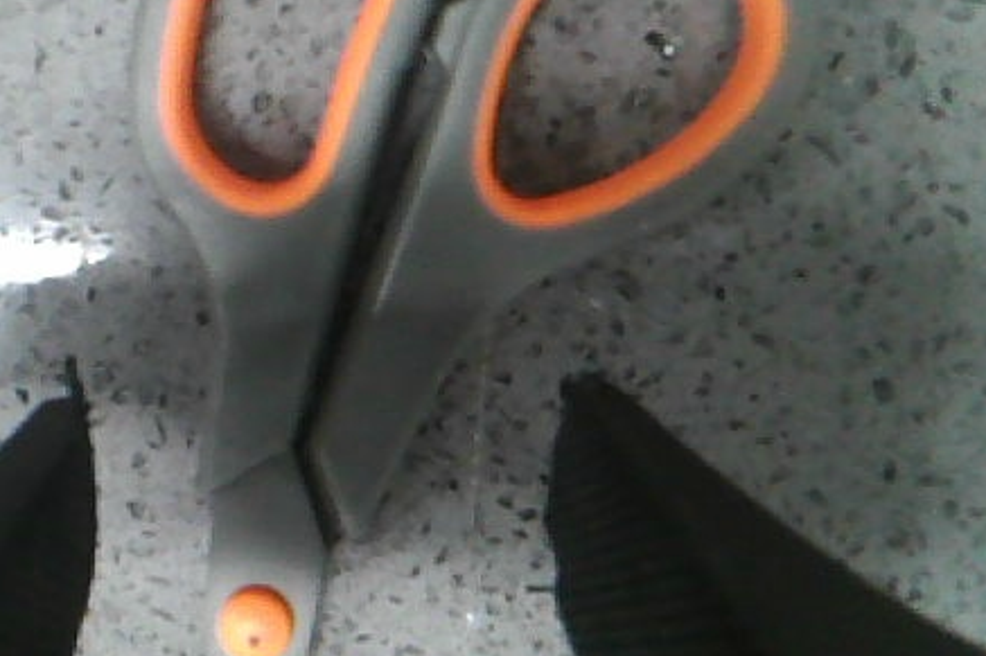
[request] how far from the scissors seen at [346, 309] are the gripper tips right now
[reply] About 1.1 in
